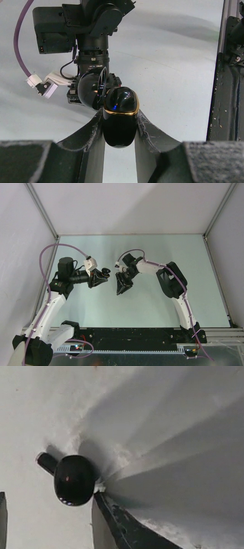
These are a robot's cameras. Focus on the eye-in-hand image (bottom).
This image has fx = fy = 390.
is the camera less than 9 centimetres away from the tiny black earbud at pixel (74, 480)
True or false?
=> false
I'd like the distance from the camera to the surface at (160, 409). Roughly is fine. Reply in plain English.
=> The surface at (160, 409) sits about 11 centimetres away.
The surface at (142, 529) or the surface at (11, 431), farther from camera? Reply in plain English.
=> Farther: the surface at (11, 431)
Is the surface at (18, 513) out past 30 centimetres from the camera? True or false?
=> false
